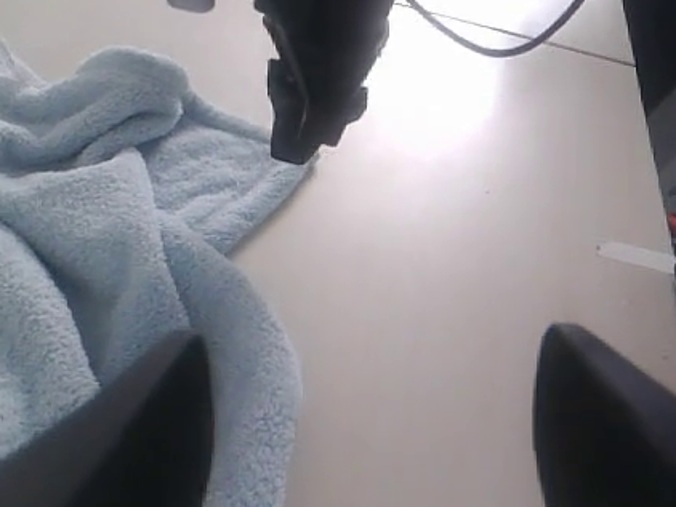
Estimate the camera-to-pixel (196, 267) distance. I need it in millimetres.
Around 418 millimetres.
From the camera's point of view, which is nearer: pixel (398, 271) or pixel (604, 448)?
Pixel (604, 448).
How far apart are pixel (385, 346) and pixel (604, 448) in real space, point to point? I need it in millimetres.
Around 352 millimetres.
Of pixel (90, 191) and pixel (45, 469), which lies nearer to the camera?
Pixel (45, 469).
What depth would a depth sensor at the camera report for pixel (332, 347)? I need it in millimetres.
Around 437 millimetres.
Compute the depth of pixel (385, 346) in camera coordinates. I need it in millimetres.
Around 444 millimetres.
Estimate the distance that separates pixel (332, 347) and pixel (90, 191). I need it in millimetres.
Around 162 millimetres.
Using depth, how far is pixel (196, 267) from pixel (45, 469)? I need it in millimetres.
Around 342 millimetres.
